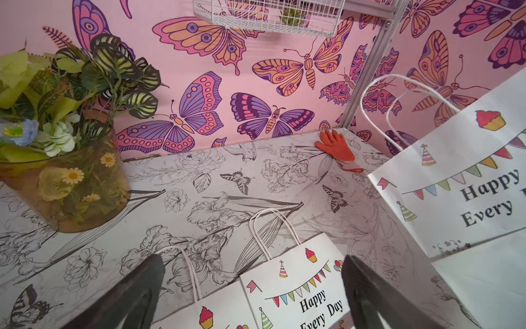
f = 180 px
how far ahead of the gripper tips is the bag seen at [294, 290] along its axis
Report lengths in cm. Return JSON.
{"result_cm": 12.4}
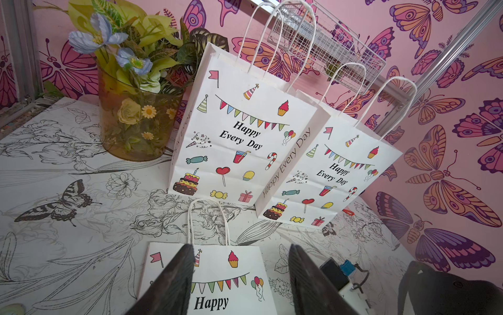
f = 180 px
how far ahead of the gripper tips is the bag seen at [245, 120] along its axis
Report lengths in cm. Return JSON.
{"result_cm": 24.1}
